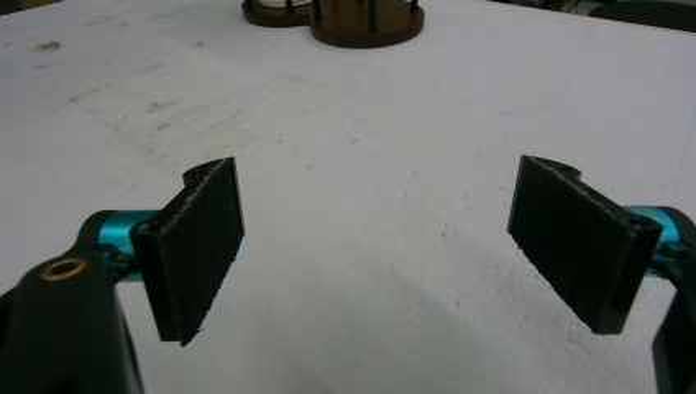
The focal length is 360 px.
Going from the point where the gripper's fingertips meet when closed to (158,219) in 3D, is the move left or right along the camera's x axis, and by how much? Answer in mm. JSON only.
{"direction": "left", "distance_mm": 47}

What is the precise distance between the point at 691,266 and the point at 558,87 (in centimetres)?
21.0

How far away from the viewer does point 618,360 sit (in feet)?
0.382

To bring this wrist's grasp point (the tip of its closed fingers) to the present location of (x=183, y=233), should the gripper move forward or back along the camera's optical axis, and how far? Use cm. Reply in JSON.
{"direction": "back", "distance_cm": 3.9}

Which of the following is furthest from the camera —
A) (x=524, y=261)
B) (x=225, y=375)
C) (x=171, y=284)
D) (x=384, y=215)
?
(x=384, y=215)

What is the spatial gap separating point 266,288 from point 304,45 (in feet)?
0.799

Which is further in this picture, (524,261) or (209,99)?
(209,99)

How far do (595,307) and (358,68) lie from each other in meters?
0.241

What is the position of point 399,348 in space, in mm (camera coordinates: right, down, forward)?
(18, 53, 123)

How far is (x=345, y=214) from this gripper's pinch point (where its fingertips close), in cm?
5.7

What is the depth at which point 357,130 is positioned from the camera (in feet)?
0.711

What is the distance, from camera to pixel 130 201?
0.183 meters

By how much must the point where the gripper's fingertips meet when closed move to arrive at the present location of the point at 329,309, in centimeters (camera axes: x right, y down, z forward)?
(-1.6, 3.6, 2.2)

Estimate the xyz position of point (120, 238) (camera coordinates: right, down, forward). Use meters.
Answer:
(-0.049, 0.009, 0.076)

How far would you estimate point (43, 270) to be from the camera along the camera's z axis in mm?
63

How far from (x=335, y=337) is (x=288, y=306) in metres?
0.022

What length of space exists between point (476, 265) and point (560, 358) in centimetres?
4.2

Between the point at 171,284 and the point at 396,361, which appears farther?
the point at 396,361

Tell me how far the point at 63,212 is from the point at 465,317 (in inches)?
7.78

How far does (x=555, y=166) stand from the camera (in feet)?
0.298

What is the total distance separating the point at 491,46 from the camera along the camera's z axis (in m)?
0.292

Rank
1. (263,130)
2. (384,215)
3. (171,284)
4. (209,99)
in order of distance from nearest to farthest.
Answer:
(171,284) < (384,215) < (263,130) < (209,99)

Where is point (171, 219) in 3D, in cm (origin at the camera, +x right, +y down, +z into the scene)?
(-3.5, 0.5, 7.1)

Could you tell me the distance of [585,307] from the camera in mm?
77

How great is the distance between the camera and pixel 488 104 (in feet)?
0.757

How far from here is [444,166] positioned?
189 millimetres

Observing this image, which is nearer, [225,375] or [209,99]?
[225,375]
